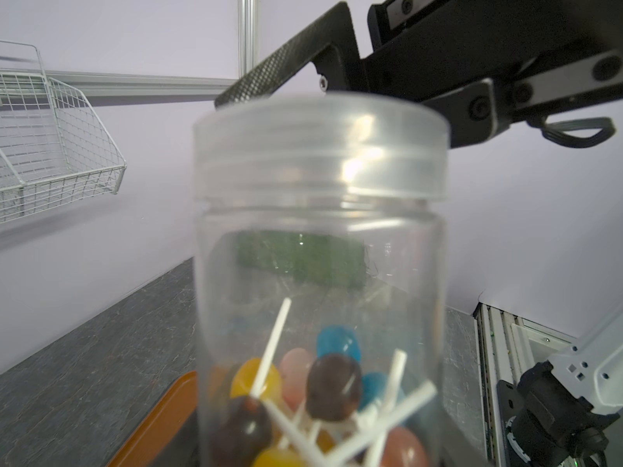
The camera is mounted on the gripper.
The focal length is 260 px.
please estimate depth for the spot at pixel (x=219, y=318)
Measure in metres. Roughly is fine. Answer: approximately 0.08 metres
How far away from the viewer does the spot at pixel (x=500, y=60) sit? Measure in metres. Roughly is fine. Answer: approximately 0.07 metres
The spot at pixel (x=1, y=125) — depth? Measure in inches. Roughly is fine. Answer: approximately 14 inches
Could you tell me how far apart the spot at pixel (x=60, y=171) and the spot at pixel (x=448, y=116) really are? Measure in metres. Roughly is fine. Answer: approximately 0.56 metres
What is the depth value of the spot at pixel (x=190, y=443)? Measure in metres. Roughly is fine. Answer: approximately 0.06 metres
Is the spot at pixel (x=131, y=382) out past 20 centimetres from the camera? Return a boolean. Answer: true
